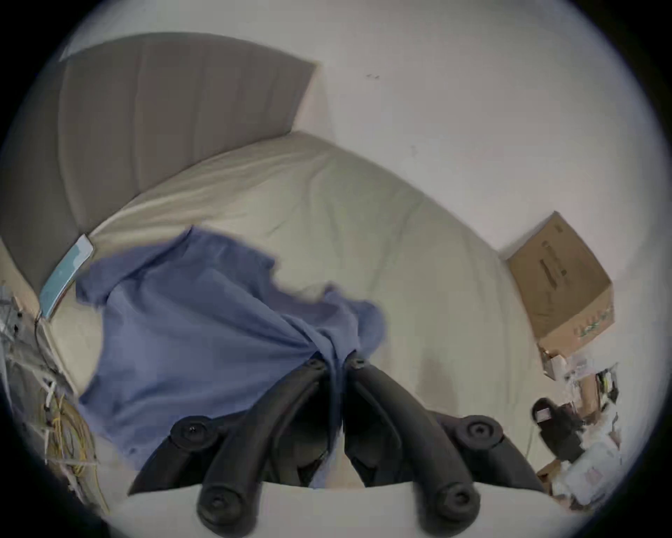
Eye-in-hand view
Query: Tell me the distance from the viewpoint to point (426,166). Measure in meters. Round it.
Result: 0.83 m
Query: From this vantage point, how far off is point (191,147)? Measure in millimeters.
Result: 351 mm
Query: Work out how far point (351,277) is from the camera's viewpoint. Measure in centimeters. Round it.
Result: 36 cm
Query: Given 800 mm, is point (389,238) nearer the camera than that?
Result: yes
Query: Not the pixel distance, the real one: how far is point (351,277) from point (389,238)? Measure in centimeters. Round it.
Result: 20 cm
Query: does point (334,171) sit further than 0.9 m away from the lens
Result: no
